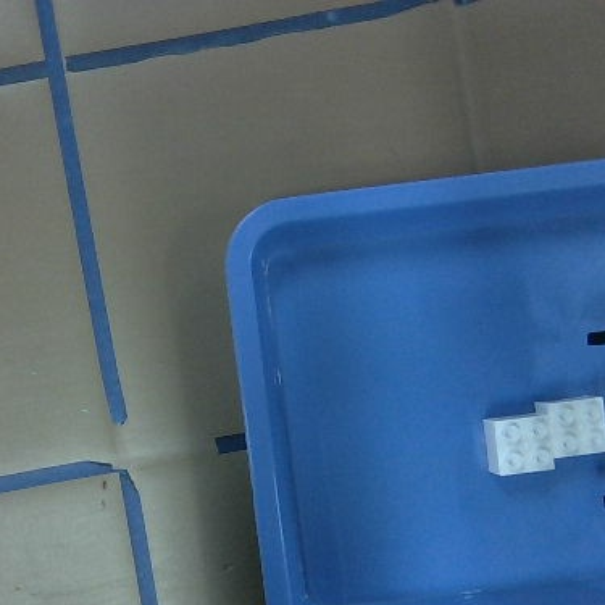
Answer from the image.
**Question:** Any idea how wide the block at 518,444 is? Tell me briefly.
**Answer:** About 0.036 meters, judging by the image.

